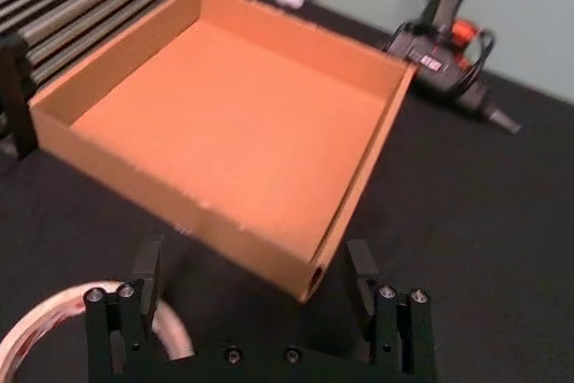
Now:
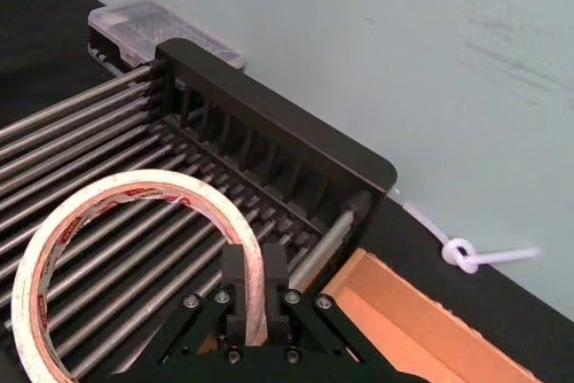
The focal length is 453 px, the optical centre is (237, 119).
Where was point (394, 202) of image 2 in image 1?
out of view
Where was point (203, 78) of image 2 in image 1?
out of view
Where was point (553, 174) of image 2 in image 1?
out of view
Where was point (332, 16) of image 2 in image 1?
out of view
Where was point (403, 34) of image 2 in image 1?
out of view
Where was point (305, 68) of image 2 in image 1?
out of view
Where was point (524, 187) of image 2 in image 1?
out of view
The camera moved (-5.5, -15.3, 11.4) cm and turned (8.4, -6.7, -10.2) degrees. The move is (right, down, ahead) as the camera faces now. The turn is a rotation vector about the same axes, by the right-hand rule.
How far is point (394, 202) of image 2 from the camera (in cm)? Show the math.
Match in image 1: out of view, so can't triangulate
Estimated depth ≈ 40.4 cm
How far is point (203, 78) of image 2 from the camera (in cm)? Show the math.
Match in image 1: out of view, so can't triangulate
Estimated depth ≈ 35.5 cm
